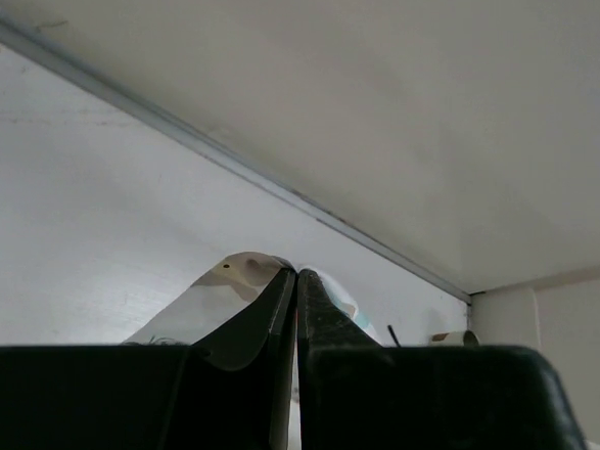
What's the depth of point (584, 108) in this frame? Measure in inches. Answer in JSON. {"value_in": 18.9}
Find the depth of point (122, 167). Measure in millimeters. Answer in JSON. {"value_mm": 534}
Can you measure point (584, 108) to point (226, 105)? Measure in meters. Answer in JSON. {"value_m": 0.462}
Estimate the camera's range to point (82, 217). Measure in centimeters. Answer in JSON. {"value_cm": 48.5}
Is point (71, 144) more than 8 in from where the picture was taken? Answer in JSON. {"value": true}
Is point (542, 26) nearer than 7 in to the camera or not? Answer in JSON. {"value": false}
